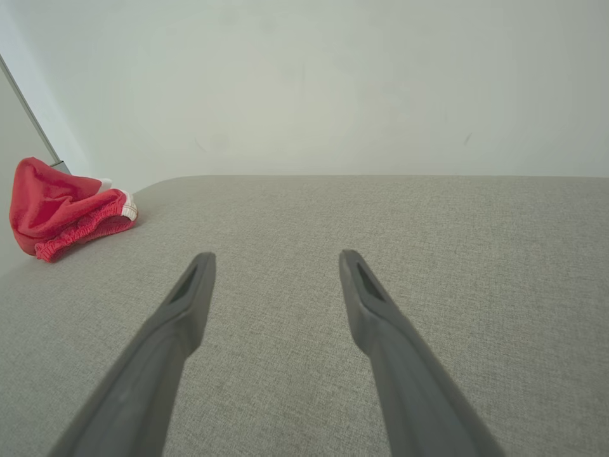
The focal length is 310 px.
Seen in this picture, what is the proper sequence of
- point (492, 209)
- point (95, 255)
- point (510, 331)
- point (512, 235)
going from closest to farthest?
point (510, 331) → point (512, 235) → point (492, 209) → point (95, 255)

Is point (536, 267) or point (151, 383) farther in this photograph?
point (536, 267)

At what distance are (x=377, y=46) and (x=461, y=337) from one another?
471mm

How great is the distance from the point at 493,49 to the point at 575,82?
112 mm

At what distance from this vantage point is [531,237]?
0.805ft

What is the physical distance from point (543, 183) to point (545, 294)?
0.188m

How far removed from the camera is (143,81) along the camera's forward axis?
742 millimetres

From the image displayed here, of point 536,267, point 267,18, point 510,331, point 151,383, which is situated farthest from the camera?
point 267,18

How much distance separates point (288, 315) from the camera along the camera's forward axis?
0.735 ft

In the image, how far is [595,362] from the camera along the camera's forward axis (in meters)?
0.155

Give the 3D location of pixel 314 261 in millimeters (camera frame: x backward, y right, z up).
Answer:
(-270, 9, -28)

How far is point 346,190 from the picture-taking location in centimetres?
39.5

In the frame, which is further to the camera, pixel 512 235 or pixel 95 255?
pixel 95 255

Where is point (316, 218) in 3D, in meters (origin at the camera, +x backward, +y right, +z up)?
(-0.333, 0.013, 0.011)

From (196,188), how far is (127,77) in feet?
1.502

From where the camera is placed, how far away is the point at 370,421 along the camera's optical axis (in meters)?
0.154

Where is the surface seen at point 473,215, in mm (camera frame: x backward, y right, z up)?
(-289, 153, 12)

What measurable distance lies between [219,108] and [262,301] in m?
0.565

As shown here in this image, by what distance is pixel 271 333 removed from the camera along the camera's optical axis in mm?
214

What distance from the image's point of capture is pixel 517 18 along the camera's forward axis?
0.417 m

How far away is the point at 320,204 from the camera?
14.37 inches

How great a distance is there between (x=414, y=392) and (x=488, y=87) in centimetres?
52.4
